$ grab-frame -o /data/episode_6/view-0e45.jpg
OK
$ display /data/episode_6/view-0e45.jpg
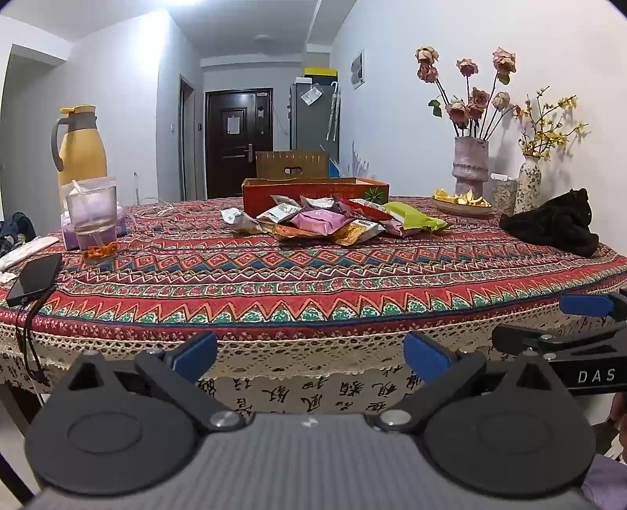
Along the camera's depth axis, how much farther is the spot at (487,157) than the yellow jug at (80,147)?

The spot at (487,157) is farther by 34.3 centimetres.

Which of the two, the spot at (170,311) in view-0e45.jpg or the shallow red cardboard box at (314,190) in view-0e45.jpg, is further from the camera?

The shallow red cardboard box at (314,190) in view-0e45.jpg lies farther out.

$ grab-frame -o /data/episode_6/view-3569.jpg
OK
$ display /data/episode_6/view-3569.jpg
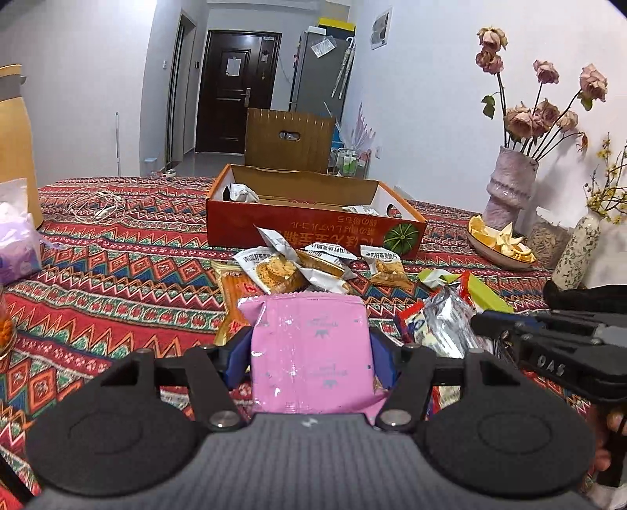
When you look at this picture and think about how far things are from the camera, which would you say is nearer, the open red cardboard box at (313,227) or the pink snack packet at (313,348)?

The pink snack packet is closer to the camera.

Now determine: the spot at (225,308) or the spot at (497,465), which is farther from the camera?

The more distant is the spot at (225,308).

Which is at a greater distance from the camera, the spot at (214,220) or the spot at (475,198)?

My answer is the spot at (475,198).

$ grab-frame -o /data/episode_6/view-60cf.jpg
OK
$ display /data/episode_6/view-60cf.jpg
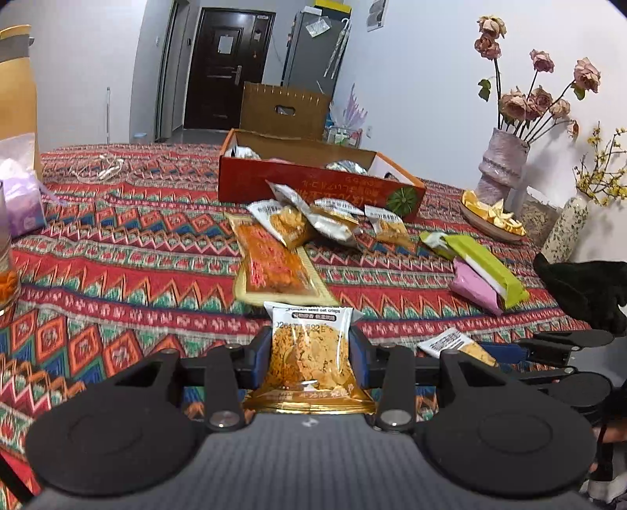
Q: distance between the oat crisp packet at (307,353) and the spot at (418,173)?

Around 136.4 centimetres, point to point.

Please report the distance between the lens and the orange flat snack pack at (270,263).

It's about 27.0 centimetres away.

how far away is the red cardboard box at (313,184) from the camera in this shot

Maybe 40.0 centimetres.

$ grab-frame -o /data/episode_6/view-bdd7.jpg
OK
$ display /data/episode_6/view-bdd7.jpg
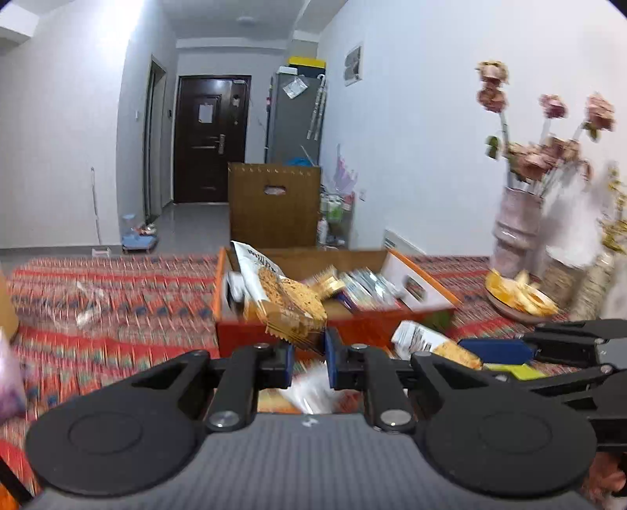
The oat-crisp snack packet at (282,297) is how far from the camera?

It's roughly 13.8 centimetres from the lens.

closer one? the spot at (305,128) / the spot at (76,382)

The nearer one is the spot at (76,382).

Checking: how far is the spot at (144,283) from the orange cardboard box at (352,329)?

I'd say 37.6 centimetres.

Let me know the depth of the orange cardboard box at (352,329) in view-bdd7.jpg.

That's 33.0 centimetres.

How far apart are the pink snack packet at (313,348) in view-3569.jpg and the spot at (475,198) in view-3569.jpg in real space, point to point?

Best guess: 106.2 centimetres.

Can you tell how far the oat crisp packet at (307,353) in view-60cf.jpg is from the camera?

Maybe 13.0 centimetres.

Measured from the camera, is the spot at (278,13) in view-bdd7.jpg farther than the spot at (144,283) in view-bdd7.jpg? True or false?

true

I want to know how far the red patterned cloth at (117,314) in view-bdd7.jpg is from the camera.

The depth is 36.7 centimetres.

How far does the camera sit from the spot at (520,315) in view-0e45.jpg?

Somewhere near 24.1 centimetres.

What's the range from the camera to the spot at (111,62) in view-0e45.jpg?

Roughly 199.0 centimetres from the viewpoint.

